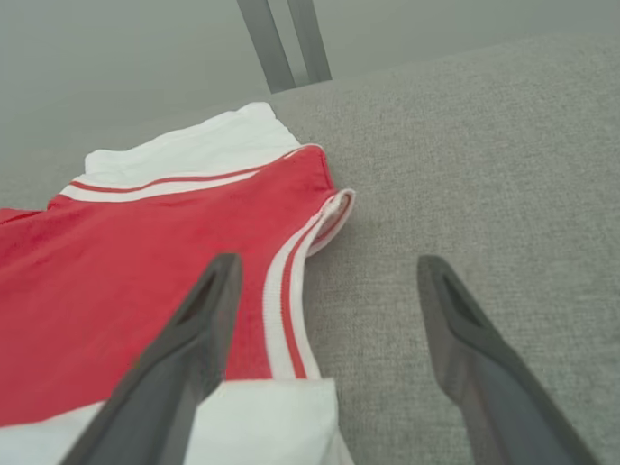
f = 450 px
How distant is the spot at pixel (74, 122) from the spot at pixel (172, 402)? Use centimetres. 75.6 cm
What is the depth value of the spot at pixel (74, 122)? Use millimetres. 706 mm
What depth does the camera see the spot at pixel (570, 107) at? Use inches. 8.9 in
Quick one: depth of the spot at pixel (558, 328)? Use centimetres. 14.1 cm
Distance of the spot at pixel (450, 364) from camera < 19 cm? yes
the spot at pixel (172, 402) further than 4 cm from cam yes
